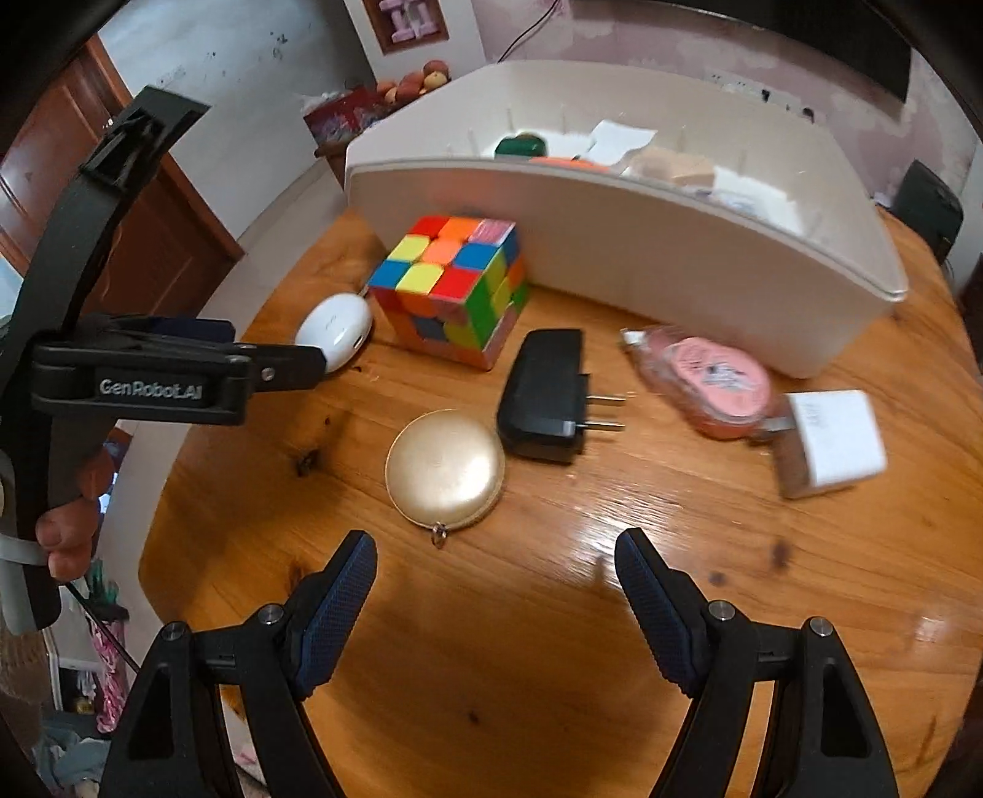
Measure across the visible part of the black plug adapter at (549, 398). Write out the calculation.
Actual size ~ 5.2 cm
Endpoints: (519, 350), (582, 451)
Size in the image = sqrt((582 - 519)**2 + (451 - 350)**2) = 119 px
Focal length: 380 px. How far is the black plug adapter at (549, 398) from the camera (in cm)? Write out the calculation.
Distance from the camera = focal length * actual size / size in the image = 380 * 5.2 / 119 = 16.6 cm
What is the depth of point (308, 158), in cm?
170.8
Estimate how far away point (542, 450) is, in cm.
15.4
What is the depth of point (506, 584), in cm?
14.9
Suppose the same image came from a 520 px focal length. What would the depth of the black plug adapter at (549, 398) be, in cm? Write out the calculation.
Distance from the camera = focal length * actual size / size in the image = 520 * 5.2 / 119 = 22.7 cm
